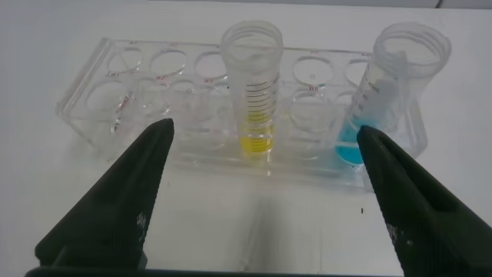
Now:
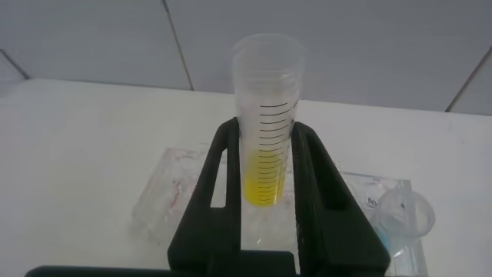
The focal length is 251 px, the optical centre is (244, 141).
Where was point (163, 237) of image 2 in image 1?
[114, 154]
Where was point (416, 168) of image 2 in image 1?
hidden
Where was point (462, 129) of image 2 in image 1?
[453, 25]
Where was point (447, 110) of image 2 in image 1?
[436, 6]
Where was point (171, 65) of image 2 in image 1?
out of view
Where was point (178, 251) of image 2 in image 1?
on the gripper
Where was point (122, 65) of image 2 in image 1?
out of view
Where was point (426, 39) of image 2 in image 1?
out of view
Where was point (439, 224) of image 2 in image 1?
[427, 118]
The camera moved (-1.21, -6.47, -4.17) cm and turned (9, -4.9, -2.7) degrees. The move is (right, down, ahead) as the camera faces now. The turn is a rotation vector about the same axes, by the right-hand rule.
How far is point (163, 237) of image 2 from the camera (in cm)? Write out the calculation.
Same point in image 1: (114, 154)
Lens distortion: small
Without the rotation = (114, 154) rotated by (-9, 4.9, 2.7) degrees = (137, 187)
Parallax in y = 187 - 237 = -50 px
Pixels from centre = 187 - 141 = 46 px
Depth = (focal length * move down - pixels from centre * move ahead) / parallax = (251 * (-6.47) - 46 * (-4.17)) / (-50) = (-1623.97 - (-191.82)) / (-50) = -1432.15 / (-50) = 28.6 cm
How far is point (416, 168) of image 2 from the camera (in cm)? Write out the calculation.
Same point in image 1: hidden, so can't triangulate
Estimated depth ≈ 30.4 cm
